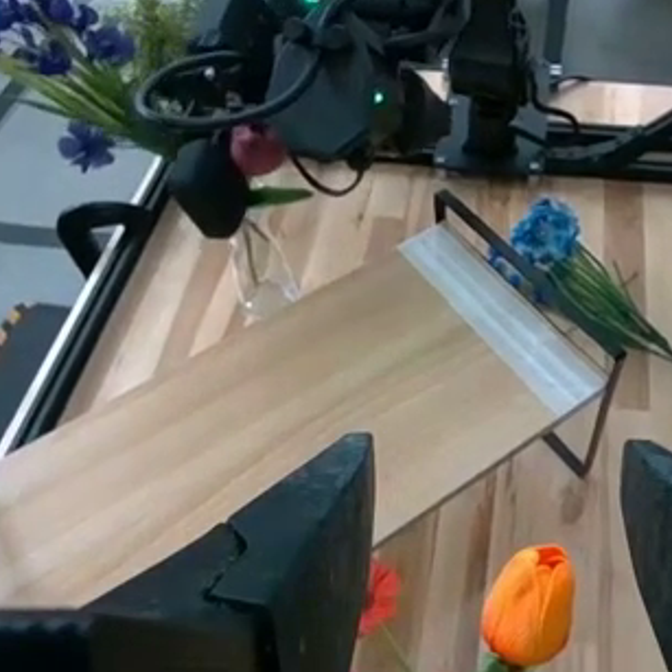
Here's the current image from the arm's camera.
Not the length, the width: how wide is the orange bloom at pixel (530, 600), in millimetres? 32 millimetres.
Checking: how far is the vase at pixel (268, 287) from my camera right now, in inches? 29.0 inches.
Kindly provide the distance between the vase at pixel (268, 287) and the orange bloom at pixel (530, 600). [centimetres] 54.9 centimetres.
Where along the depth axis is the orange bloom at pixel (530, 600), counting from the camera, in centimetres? 25.4 centimetres.
